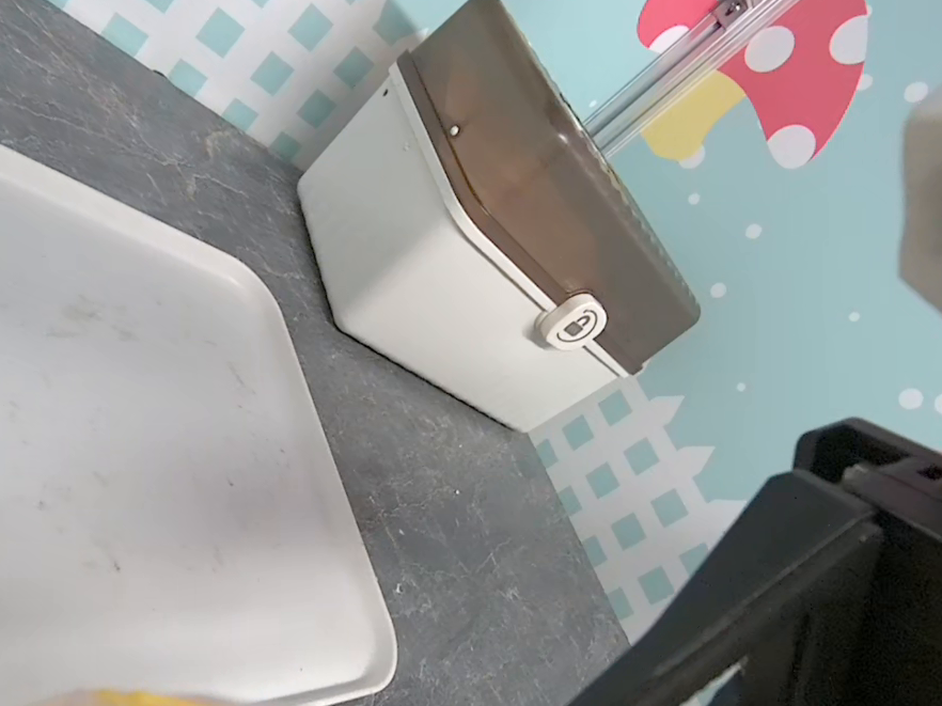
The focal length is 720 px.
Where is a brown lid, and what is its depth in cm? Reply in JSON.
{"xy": [544, 197], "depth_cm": 49.8}
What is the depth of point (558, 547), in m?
0.700
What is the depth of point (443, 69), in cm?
53.6
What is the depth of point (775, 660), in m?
0.138
